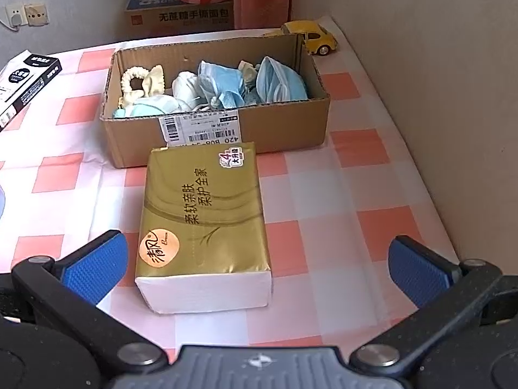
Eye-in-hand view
**Question:** Is the gold tissue pack farther from the camera than the yellow toy car? Answer farther if so, closer if not.
**Answer:** Closer.

**Question:** Which side of the image would the gold tissue pack move toward on its way to the cardboard box located at 296,124, the left or the right?
**Answer:** Right.

**Question:** Moving the yellow toy car toward the gold tissue pack: up or down, as seen in the picture?
**Answer:** Down.

**Question:** relative to the gold tissue pack, is the yellow toy car left or right in the picture?
**Answer:** Right.

**Question:** To head to the yellow toy car, should the cardboard box located at 296,124 move down or up in the image?
**Answer:** Up.

**Question:** I need to know whether the gold tissue pack is narrow enough for fingers that open to 4.9cm. Is it? Answer yes or no.
**Answer:** No.

